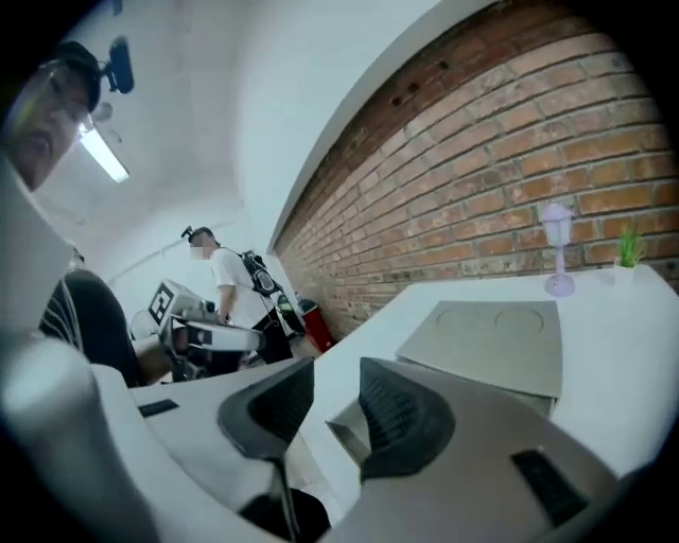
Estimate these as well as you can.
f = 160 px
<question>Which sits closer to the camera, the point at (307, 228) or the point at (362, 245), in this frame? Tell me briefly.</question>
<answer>The point at (362, 245).</answer>
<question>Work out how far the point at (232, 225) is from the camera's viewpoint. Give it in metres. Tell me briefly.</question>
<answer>1.877 m, roughly.</answer>
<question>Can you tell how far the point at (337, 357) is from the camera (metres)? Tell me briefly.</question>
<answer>Around 0.386 m.</answer>
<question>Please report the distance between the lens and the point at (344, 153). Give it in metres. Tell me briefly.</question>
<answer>I'd estimate 0.606 m.</answer>
